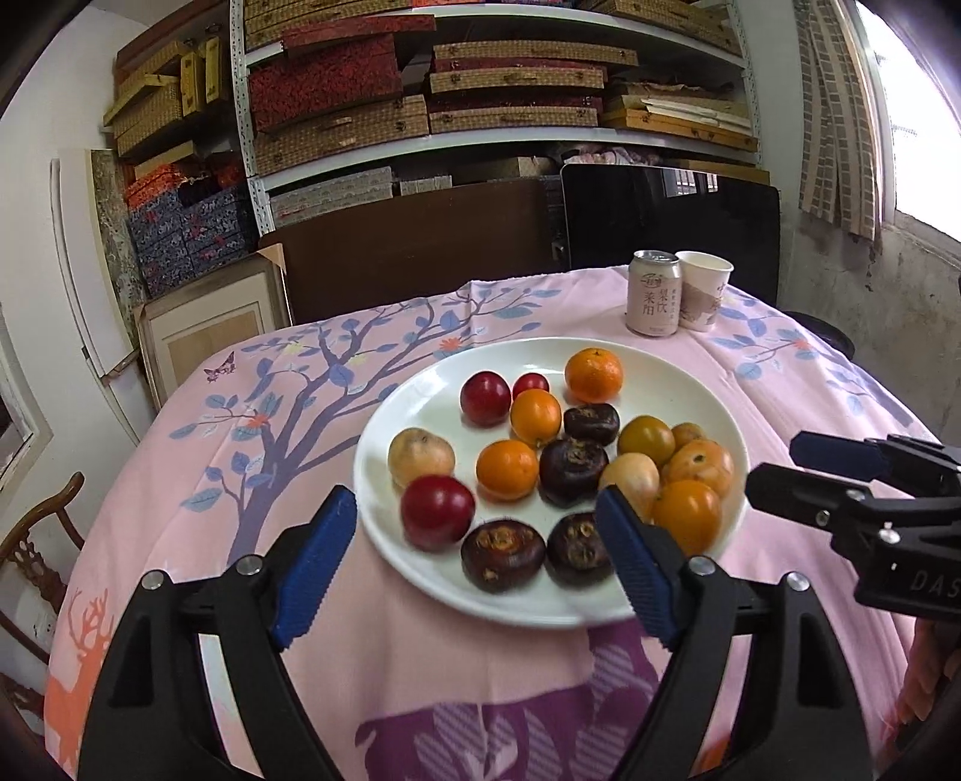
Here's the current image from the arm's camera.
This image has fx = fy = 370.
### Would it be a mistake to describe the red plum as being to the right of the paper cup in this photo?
yes

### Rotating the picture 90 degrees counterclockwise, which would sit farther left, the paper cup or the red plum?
the paper cup

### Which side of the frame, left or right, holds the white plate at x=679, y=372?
right

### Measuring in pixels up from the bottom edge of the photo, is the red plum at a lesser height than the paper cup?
yes

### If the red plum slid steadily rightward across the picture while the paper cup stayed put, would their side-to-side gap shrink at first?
yes

